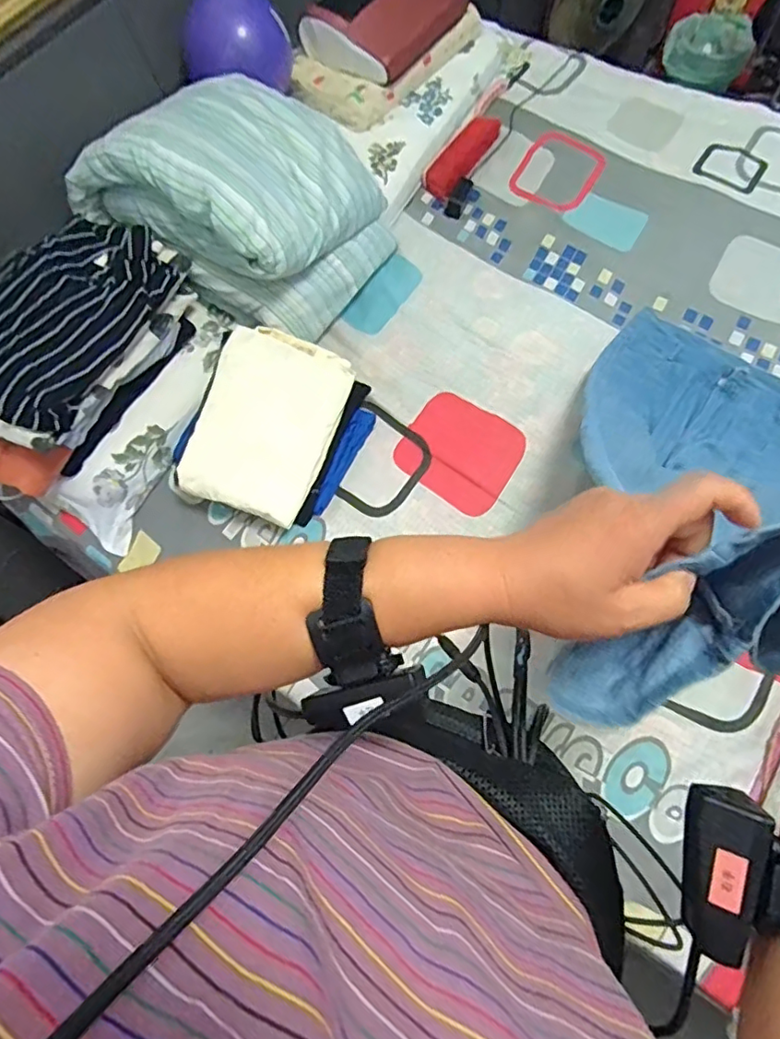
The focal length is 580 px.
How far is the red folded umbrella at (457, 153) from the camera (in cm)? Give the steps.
Endpoints: (494, 118), (430, 194)
True size ≈ 21.8 cm
Size in the image = √((494 − 430)² + (194 − 118)²) = 99 px
Distance = focal length × true size / size in the image = 580 × 21.8 / 99 = 127.7 cm
